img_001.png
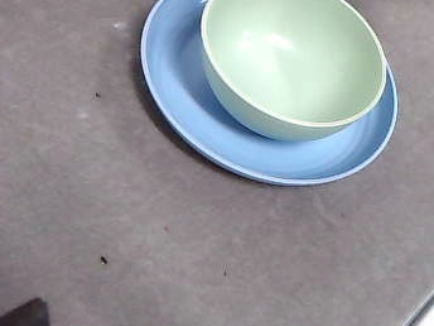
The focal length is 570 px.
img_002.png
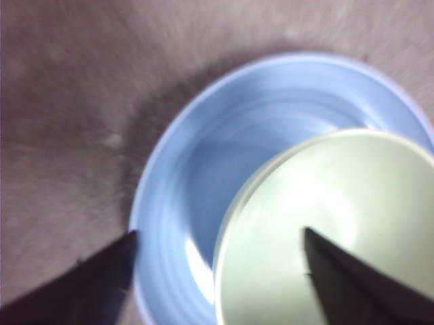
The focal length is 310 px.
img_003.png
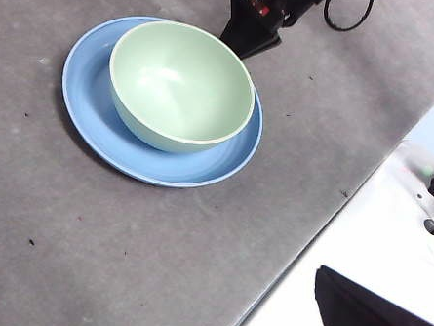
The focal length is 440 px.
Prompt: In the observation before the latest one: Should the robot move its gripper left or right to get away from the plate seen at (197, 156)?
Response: right

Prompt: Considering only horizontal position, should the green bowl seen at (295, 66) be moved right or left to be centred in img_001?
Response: left

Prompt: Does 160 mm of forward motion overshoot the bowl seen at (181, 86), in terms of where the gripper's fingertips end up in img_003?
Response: no

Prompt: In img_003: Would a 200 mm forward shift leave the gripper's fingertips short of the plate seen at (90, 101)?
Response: yes

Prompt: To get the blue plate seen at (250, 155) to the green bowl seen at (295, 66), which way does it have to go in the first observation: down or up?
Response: up

